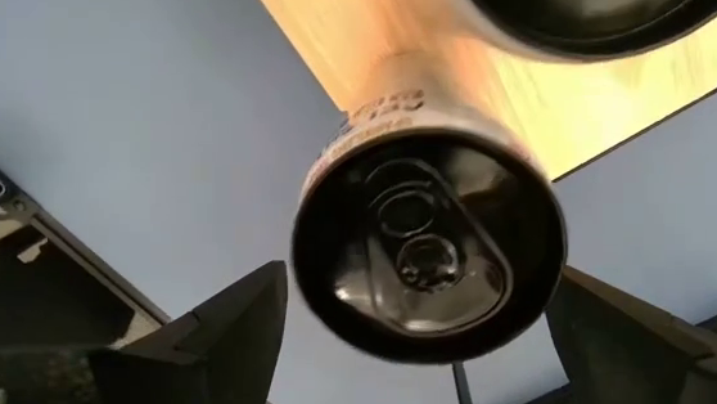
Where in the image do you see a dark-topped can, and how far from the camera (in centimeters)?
(429, 245), 8.6 centimeters

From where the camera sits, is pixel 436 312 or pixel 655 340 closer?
pixel 655 340

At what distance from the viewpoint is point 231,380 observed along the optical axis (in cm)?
7.3

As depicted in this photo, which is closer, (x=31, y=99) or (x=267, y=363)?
(x=267, y=363)

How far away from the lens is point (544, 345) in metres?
0.325

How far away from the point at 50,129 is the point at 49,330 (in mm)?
147

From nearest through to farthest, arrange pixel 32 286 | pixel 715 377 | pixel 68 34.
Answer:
pixel 715 377 < pixel 68 34 < pixel 32 286

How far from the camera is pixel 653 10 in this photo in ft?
0.256

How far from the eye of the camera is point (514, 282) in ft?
0.279

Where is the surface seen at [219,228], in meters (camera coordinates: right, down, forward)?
(-0.107, 0.021, 0.329)

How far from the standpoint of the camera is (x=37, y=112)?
0.286 meters

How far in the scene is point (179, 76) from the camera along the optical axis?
0.891ft

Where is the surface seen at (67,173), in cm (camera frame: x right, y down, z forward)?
(-20.4, -2.0, 30.4)

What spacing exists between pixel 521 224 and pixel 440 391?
316 millimetres

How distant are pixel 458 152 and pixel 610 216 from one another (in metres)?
0.255

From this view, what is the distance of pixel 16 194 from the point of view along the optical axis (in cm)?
30.3

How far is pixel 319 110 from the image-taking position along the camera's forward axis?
0.952 feet
